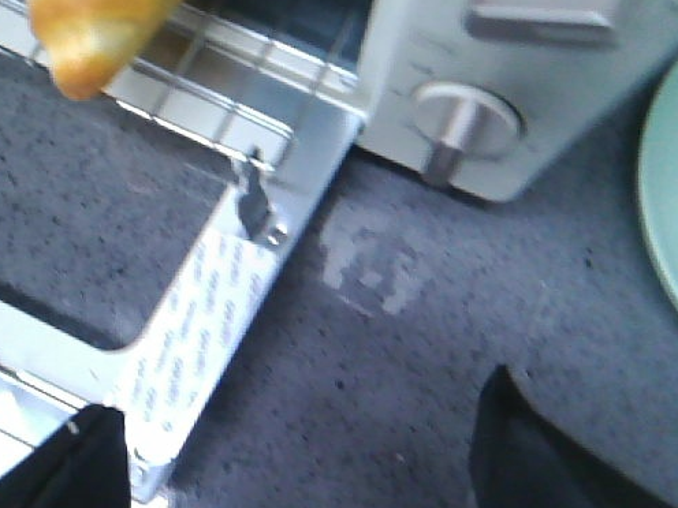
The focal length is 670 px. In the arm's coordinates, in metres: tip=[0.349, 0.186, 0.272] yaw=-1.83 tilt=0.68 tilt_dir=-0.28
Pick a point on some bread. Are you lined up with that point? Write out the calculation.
Bread: pixel (97, 3)
Where the gripper would land if lowered straight down: (294, 472)
Offset right in the image ≈ -0.055 m
Offset up in the image ≈ 0.128 m
Image right, in the arm's axes = (cos(yaw), sin(yaw)) = (cos(-1.83), sin(-1.83)) = (-0.256, -0.967)
Image up, in the arm's axes = (-sin(yaw), cos(yaw)) = (0.967, -0.256)
Move = offset right · image right + offset up · image up = -0.055 · (-0.256, -0.967) + 0.128 · (0.967, -0.256) = (0.138, 0.020) m
New position = tip + move = (0.349, 0.186) + (0.138, 0.020) = (0.487, 0.206) m
Length of the move = √(0.138² + 0.020²) = 0.139 m
Lined up (within 0.02 m)? 0.139 ≥ 0.02, so no
